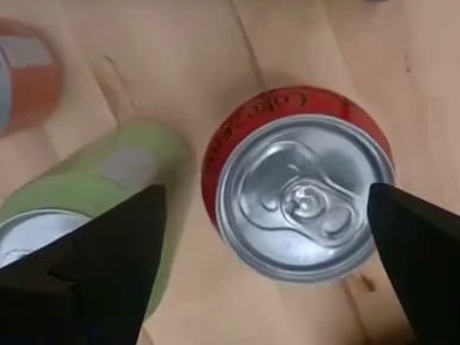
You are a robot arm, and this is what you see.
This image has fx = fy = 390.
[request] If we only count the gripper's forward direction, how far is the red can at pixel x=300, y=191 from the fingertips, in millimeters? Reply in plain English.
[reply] The fingertips would come level with the red can at pixel x=300, y=191 after a forward move of 11 millimeters.
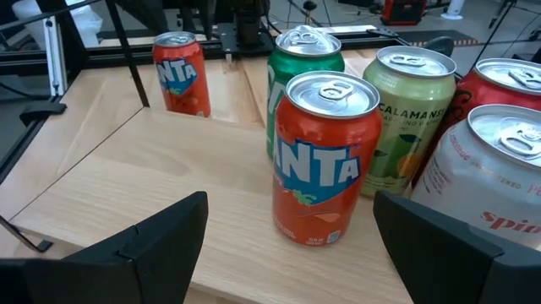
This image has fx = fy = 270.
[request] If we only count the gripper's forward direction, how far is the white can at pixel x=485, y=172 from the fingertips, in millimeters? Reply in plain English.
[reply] The fingertips would come level with the white can at pixel x=485, y=172 after a forward move of 20 millimeters.
